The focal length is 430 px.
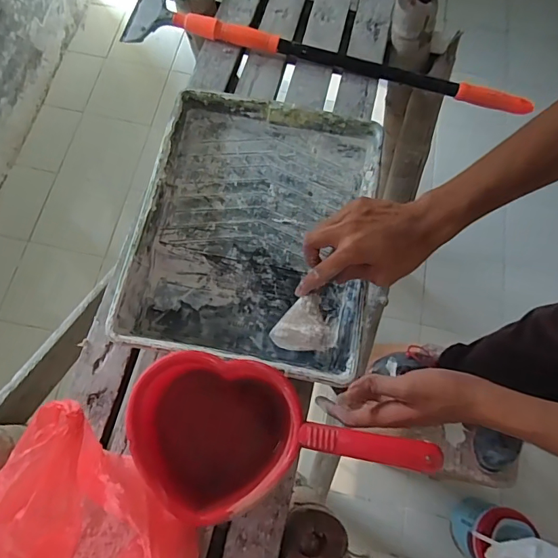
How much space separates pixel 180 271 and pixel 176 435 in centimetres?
19.7

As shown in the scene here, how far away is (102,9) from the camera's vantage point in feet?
6.426

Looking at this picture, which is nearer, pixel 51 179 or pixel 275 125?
pixel 275 125

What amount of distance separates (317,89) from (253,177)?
21.2 centimetres

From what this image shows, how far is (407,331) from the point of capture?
1607mm

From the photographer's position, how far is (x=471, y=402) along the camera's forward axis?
0.402 meters

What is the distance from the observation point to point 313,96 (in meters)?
0.666

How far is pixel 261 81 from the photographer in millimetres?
672

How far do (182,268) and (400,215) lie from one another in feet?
0.918

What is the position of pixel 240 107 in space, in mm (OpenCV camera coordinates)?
(-53, -235, 567)

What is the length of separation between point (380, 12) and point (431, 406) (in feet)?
2.120

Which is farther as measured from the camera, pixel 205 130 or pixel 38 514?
pixel 205 130

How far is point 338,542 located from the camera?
1.598 ft

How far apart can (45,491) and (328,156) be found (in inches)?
18.81

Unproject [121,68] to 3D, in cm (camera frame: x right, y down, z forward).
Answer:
(-68.6, -92.4, 178.6)

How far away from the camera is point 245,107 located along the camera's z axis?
567 mm

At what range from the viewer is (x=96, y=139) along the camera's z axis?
1823 millimetres

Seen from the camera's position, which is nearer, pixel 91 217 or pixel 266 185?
pixel 266 185

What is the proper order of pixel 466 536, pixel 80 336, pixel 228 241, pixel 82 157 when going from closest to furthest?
pixel 228 241 → pixel 80 336 → pixel 466 536 → pixel 82 157

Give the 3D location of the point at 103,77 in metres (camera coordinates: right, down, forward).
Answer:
(-0.748, -0.866, 1.753)

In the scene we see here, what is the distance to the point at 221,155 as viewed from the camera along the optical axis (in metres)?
0.570

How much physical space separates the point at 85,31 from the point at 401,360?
197.2 centimetres

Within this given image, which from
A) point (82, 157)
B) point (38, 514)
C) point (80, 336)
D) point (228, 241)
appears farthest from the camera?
point (82, 157)
